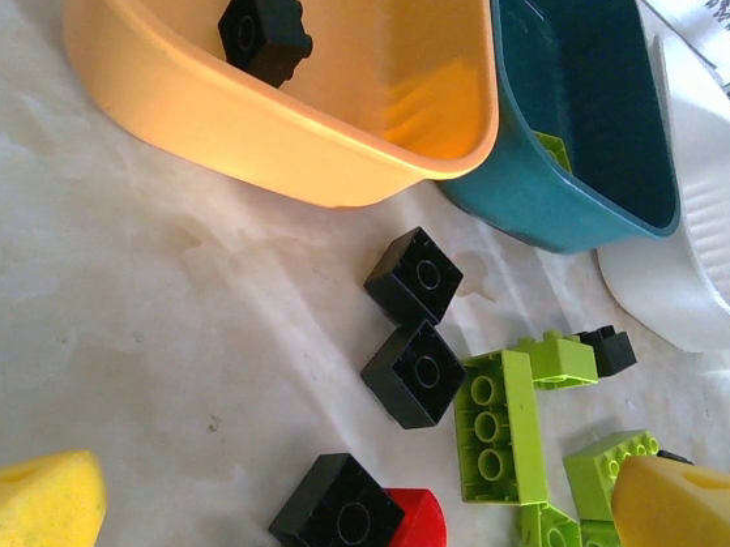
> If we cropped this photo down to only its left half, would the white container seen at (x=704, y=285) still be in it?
No
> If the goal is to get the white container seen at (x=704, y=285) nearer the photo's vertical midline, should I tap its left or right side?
Right
